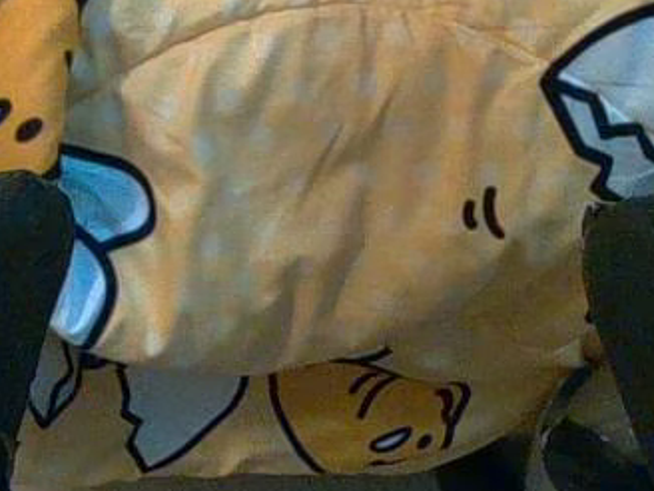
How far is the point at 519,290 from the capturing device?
444mm

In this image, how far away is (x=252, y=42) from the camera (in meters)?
0.348

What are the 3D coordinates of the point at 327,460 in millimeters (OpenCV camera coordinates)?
(0, 157, 625)

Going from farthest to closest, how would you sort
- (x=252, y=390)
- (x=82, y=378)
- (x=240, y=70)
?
(x=252, y=390)
(x=82, y=378)
(x=240, y=70)

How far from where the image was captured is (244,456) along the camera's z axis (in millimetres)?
611

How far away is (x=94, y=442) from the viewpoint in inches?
21.78

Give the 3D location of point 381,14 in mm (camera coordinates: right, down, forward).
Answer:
(24, -102, 358)

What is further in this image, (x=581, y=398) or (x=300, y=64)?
(x=581, y=398)

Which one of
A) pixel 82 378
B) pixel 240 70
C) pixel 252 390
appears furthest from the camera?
pixel 252 390

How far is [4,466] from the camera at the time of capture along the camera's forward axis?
8.2 centimetres

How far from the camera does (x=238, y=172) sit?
366 mm

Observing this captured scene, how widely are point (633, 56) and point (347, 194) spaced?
14.0cm

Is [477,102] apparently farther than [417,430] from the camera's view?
No

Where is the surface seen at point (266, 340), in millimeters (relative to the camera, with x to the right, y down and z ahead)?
(-31, 47, 411)

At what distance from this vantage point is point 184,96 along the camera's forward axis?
1.148 ft

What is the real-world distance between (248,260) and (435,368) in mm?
223

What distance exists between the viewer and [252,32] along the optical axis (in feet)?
1.139

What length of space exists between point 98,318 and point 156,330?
0.090ft

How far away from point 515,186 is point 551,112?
37 mm

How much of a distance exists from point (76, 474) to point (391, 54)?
36.7 cm

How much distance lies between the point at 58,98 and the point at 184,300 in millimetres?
110

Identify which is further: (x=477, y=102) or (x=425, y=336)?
(x=425, y=336)

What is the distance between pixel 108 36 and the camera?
34.4 cm
